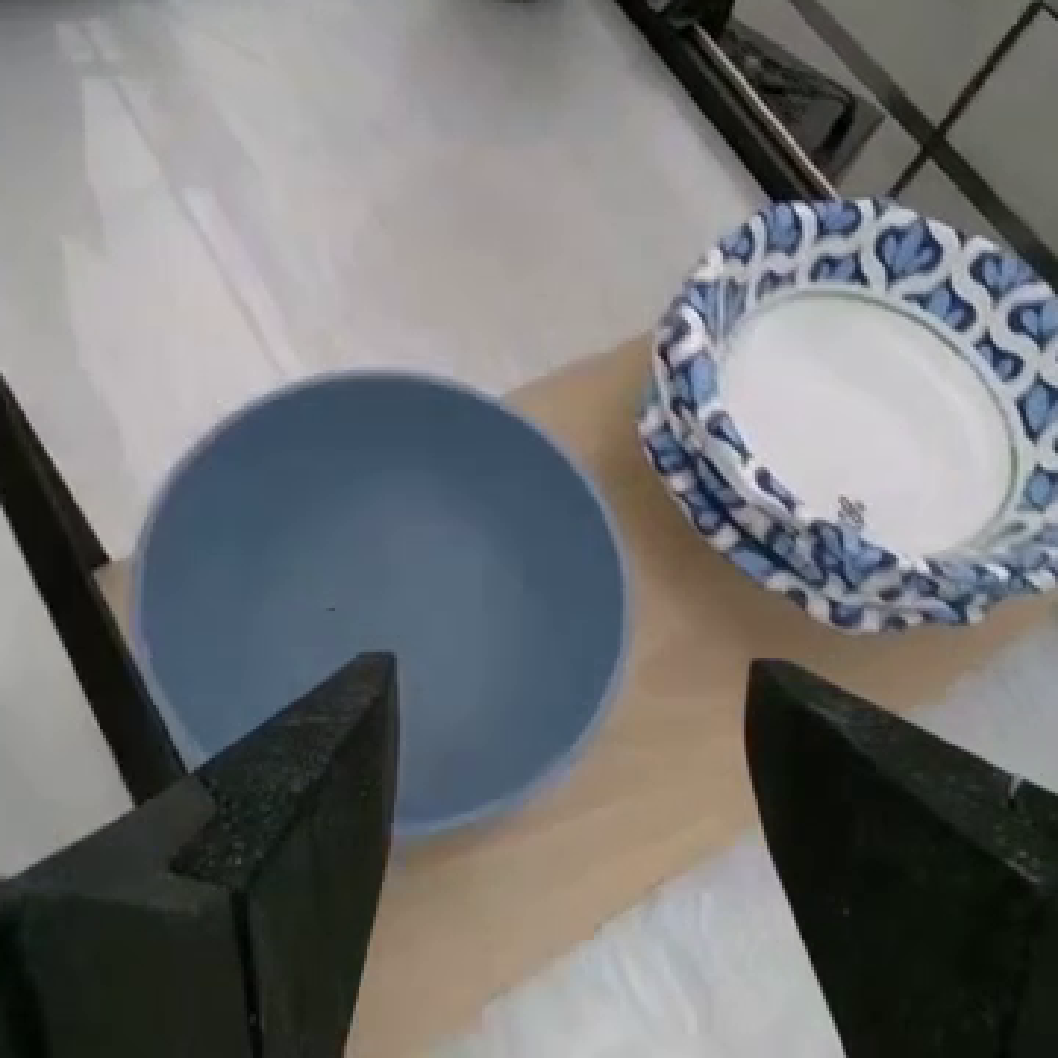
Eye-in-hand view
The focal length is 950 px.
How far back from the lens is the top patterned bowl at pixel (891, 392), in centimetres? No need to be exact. Estimated at 40 centimetres.
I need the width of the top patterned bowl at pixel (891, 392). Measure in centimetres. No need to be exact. Approximately 18 centimetres.
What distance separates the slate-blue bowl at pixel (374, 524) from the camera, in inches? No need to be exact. Roughly 13 inches.
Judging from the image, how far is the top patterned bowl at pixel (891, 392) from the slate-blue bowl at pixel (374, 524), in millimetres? Around 233 millimetres, point to point.
